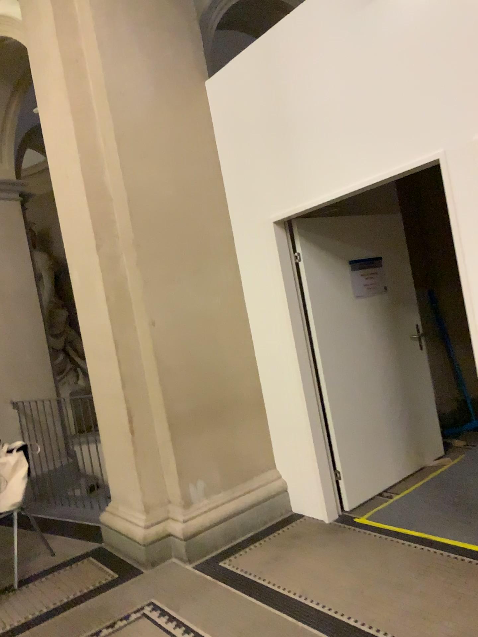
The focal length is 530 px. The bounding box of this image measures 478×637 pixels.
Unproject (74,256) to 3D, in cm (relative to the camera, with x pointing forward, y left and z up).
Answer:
(363, 112, 38)

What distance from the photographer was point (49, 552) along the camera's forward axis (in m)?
3.66

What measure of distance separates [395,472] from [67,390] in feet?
9.34

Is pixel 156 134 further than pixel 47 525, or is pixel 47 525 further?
pixel 47 525

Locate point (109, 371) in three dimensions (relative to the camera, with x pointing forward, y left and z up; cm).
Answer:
(349, 85, -39)

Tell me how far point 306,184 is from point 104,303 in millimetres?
1480

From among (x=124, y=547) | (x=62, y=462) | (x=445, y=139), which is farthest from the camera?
(x=62, y=462)

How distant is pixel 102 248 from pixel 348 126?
1692 millimetres

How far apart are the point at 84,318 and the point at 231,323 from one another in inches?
40.0

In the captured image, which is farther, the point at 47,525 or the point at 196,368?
the point at 47,525

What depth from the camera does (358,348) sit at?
3.90 meters

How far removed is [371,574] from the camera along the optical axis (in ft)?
8.78

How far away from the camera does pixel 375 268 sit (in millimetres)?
4109

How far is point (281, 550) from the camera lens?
3.11 metres

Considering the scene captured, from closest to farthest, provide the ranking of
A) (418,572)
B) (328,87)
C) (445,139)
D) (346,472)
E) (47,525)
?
1. (445,139)
2. (418,572)
3. (328,87)
4. (346,472)
5. (47,525)

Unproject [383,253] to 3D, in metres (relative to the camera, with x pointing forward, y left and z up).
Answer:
(4.20, -1.16, 0.46)

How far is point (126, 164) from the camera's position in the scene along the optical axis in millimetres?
3414

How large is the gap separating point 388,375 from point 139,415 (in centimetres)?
193

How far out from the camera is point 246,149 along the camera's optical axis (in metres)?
3.55

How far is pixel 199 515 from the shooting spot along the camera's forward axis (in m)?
3.37

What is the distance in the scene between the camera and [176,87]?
3.69 meters

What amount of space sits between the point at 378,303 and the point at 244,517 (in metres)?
1.87
